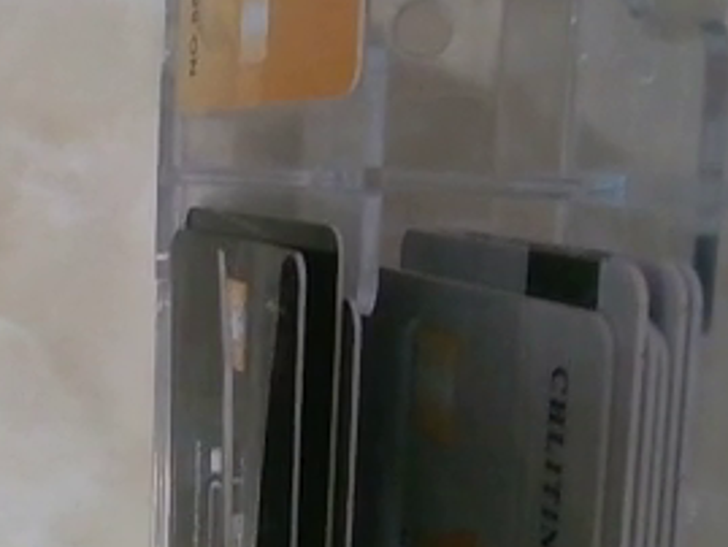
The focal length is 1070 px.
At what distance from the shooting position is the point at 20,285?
0.517 feet

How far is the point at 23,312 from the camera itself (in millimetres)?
158

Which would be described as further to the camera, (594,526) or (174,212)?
(174,212)

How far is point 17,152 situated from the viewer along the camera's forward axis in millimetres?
156

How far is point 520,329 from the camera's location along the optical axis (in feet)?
0.310

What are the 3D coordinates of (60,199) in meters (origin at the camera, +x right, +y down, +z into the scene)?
(-0.046, -0.011, 0.156)

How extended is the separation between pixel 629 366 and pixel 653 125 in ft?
0.259

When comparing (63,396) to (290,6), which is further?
(63,396)

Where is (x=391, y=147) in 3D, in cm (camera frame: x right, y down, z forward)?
(0.4, -1.8, 15.6)

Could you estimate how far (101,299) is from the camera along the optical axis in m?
0.158

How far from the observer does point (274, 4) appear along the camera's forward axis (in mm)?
122

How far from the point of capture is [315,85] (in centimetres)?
11.5

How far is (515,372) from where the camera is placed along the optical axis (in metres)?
0.095

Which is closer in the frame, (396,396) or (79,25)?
(396,396)

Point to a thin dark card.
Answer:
(236, 410)

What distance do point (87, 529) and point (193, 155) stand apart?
6.0 centimetres

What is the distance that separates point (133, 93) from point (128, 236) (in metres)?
0.021

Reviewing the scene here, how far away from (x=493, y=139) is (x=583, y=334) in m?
0.072
